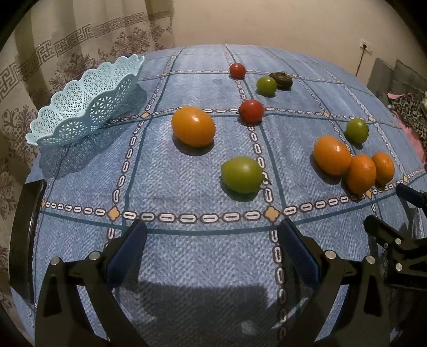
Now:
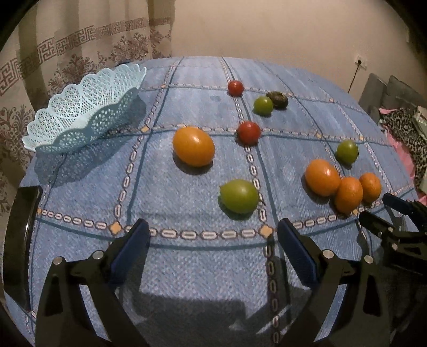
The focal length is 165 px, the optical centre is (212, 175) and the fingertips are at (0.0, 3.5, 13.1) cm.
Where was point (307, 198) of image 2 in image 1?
[316, 177]
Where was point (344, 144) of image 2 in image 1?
[353, 122]
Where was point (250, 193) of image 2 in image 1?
[253, 171]
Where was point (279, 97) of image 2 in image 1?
[283, 77]
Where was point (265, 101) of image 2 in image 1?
[268, 80]
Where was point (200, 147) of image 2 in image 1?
[200, 126]
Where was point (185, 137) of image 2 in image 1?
[184, 118]
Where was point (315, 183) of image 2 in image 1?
[324, 161]
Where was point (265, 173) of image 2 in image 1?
[270, 151]
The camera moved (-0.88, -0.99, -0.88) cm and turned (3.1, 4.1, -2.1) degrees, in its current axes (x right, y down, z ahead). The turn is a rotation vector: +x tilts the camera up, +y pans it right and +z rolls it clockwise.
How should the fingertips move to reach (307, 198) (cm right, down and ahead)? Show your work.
In image 1: (316, 177)
Lens distortion: too large to triangulate
Depth ≈ 14.6 cm
Right of the camera ≈ 9.7 cm
Down from the camera ≈ 2.3 cm
From the fingertips = (right, down, depth) − fingertips = (9.7, 2.3, 14.6) − (0.0, 3.5, 13.1) = (9.7, -1.2, 1.5) cm
Is that point where the fingertips would close? no
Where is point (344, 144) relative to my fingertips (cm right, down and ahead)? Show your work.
In image 1: (353, 122)
Lens distortion: too large to triangulate
Depth ≈ 16.8 cm
Right of the camera ≈ 18.1 cm
Down from the camera ≈ -4.3 cm
From the fingertips = (right, down, depth) − fingertips = (18.1, -4.3, 16.8) − (0.0, 3.5, 13.1) = (18.1, -7.8, 3.7) cm
Is that point where the fingertips would close? no
